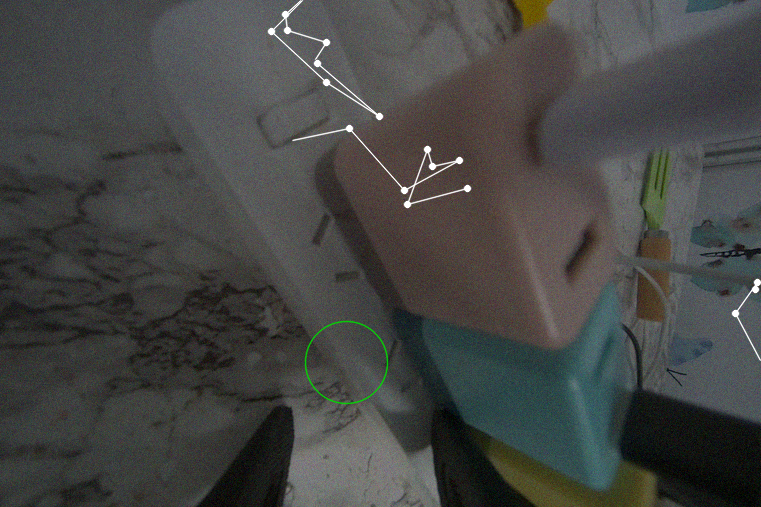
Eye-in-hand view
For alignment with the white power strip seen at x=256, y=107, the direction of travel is left.
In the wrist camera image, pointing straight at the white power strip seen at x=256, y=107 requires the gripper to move up.
